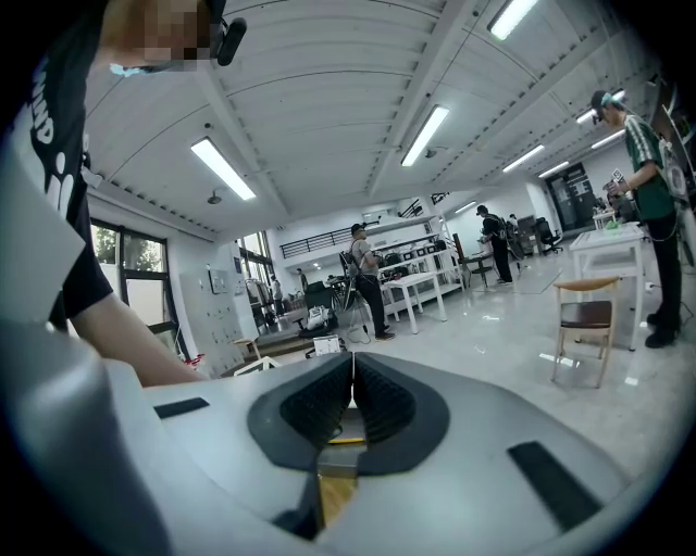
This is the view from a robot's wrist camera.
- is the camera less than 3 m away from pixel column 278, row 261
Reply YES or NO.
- NO
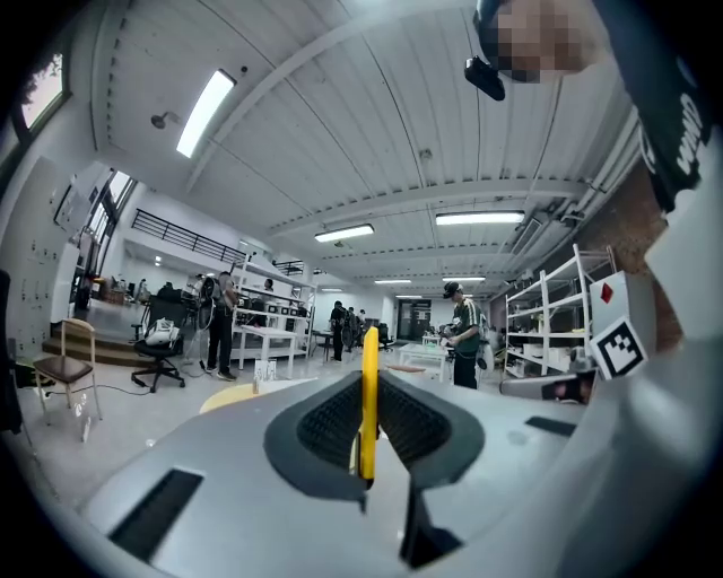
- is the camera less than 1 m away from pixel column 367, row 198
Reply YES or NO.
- NO
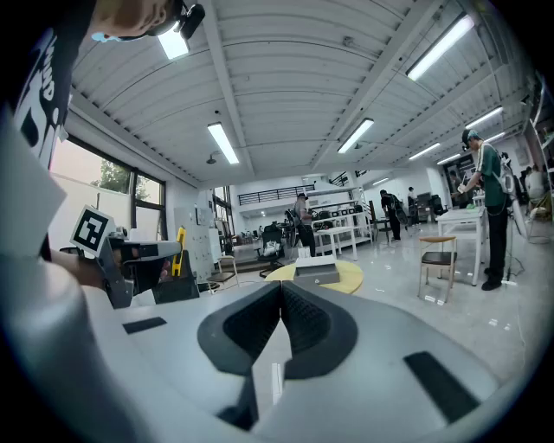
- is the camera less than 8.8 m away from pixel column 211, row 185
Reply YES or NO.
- YES
